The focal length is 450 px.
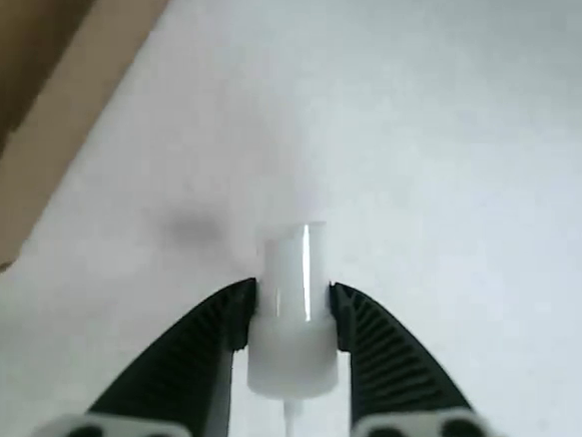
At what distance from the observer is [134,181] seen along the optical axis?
0.149 metres

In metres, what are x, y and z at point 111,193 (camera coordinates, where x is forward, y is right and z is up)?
(0.147, -0.057, 0.008)

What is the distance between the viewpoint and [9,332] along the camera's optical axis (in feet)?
0.475

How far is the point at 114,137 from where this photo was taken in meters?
0.146

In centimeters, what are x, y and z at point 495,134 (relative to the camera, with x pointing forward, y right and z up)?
(18.3, 8.3, 3.4)

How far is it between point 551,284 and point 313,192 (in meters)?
0.113

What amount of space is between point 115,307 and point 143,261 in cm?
1.8

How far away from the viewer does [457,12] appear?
0.602ft

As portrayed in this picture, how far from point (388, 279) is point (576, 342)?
9.3 cm

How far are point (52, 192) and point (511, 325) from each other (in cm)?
18.1

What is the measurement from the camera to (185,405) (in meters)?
0.085

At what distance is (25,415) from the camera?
0.478 ft

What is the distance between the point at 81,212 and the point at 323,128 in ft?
0.284

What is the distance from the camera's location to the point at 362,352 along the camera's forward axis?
102 millimetres

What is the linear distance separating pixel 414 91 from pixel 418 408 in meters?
0.126

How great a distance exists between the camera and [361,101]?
0.556 feet

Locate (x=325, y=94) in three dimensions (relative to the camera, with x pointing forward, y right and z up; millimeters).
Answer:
(166, 13, 45)

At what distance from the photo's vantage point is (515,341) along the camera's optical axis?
7.40 inches
